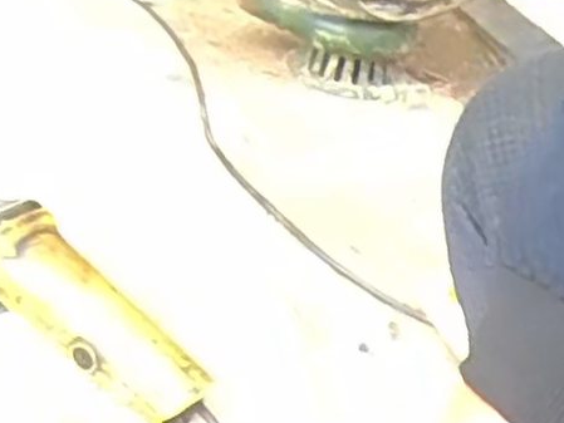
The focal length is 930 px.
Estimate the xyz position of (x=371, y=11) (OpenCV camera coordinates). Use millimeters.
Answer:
(123, -275, 1284)

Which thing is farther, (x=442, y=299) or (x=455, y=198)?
(x=442, y=299)

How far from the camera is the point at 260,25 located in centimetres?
156.8

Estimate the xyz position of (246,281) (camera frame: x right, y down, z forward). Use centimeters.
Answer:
(-3.5, 7.1, 94.5)

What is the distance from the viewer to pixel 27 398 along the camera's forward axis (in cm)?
72.7

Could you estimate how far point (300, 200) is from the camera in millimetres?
1063

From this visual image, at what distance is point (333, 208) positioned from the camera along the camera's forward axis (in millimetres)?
1051

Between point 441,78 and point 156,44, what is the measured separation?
462 millimetres

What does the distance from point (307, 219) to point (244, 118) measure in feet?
0.89

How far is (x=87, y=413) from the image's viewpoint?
0.70 meters

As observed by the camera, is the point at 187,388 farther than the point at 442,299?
No

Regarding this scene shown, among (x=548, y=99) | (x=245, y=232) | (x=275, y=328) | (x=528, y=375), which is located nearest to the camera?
(x=528, y=375)

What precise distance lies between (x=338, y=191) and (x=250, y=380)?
13.49 inches

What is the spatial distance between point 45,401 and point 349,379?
269 mm

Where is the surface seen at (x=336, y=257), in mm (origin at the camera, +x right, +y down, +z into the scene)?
(57, 48, 971)

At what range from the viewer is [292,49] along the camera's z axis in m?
1.44

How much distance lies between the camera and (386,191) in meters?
1.09

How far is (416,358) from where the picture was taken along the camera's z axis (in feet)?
2.85

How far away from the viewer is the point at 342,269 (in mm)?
959

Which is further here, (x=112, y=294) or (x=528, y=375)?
(x=112, y=294)

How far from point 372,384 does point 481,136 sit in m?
0.47

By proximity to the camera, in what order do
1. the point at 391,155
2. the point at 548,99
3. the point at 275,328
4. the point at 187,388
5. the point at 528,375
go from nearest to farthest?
the point at 528,375, the point at 548,99, the point at 187,388, the point at 275,328, the point at 391,155

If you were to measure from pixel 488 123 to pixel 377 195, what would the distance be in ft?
2.21
